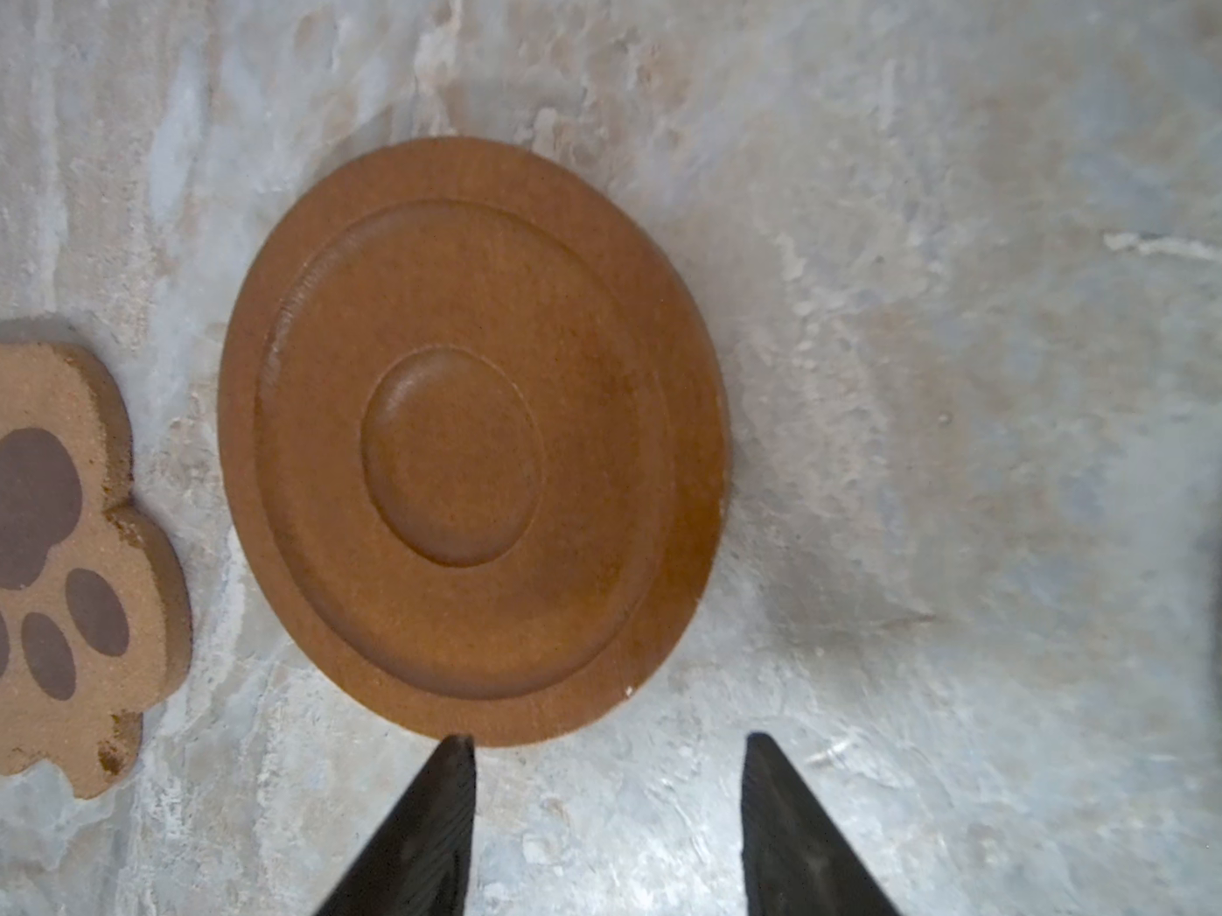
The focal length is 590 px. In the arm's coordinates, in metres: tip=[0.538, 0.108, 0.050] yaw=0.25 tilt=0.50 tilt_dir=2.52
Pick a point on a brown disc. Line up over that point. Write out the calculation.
Brown disc: pixel (470, 406)
Spot straight below the gripper: (620, 709)
Gap right in the image ≈ -0.030 m
Gap up in the image ≈ 0.054 m
Image right, in the arm's axes = (cos(yaw), sin(yaw)) = (cos(0.25), sin(0.25)) = (0.969, 0.247)
Image up, in the arm's axes = (-sin(yaw), cos(yaw)) = (-0.247, 0.969)
Move = gap right × image right + gap up × image up = -0.030 × (0.969, 0.247) + 0.054 × (-0.247, 0.969) = (-0.042, 0.045) m
Target = tip + move = (0.538, 0.108) + (-0.042, 0.045) = (0.496, 0.153) m
Distance to move = √((-0.042)² + 0.045²) = 0.062 m
Lined up to begin with (within 0.02 m)? 0.062 ≥ 0.02, so no
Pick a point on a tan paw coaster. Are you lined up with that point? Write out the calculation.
Tan paw coaster: pixel (32, 577)
Spot straight below the gripper: (620, 709)
Gap right in the image ≈ -0.165 m
Gap up in the image ≈ 0.009 m
Image right, in the arm's axes = (cos(yaw), sin(yaw)) = (cos(0.25), sin(0.25)) = (0.969, 0.247)
Image up, in the arm's axes = (-sin(yaw), cos(yaw)) = (-0.247, 0.969)
Move = gap right × image right + gap up × image up = -0.165 × (0.969, 0.247) + 0.009 × (-0.247, 0.969) = (-0.162, -0.032) m
Target = tip + move = (0.538, 0.108) + (-0.162, -0.032) = (0.376, 0.076) m
Distance to move = √((-0.162)² + (-0.032)²) = 0.165 m
Lined up (within 0.02 m)? 0.165 ≥ 0.02, so no
